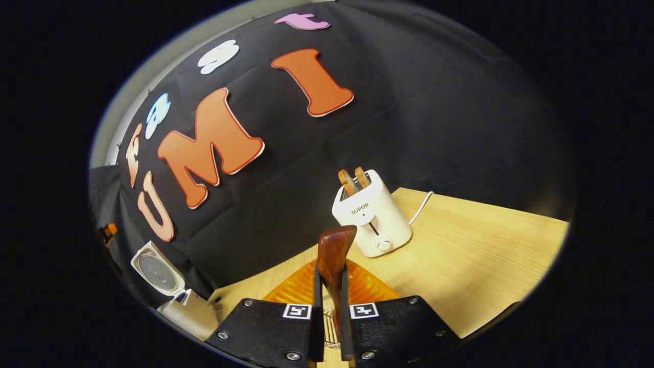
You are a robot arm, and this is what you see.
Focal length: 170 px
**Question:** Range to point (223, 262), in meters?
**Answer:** About 0.480 meters.

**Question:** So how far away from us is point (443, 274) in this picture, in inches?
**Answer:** 6.7 inches.

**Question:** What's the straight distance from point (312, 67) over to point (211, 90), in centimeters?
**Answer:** My estimate is 34.6 centimeters.

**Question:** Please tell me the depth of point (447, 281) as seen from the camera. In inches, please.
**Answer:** The camera is 6.1 inches from point (447, 281).

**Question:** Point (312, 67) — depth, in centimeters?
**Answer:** Somewhere near 37.3 centimeters.

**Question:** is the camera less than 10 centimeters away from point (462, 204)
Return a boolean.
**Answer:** False

